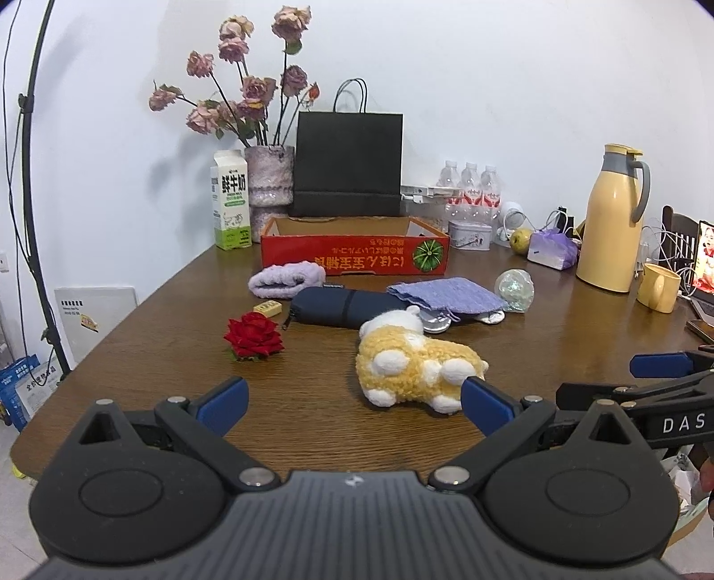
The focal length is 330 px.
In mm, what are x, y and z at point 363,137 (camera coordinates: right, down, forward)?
(19, -373, 717)

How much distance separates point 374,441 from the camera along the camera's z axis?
0.732 ft

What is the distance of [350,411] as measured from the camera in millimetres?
253

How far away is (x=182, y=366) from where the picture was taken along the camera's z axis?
29.5 cm

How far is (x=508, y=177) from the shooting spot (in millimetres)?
873

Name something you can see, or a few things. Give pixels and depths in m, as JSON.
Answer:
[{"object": "plush toy", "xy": [417, 368], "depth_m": 0.240}]

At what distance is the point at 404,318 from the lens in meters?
0.303

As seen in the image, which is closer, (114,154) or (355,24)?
(355,24)

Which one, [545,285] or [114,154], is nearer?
[545,285]

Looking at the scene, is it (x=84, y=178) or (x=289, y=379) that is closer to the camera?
(x=289, y=379)

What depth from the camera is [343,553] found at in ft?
0.131

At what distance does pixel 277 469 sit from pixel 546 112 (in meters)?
1.119

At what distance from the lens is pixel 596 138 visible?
823mm

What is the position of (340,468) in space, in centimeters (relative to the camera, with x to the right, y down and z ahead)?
(-1.0, 11.2, 19.9)

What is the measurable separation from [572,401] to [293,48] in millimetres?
698

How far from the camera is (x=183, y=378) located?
0.278m

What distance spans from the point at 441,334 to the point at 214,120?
2.023 feet

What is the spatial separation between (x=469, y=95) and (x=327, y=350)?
84.2cm
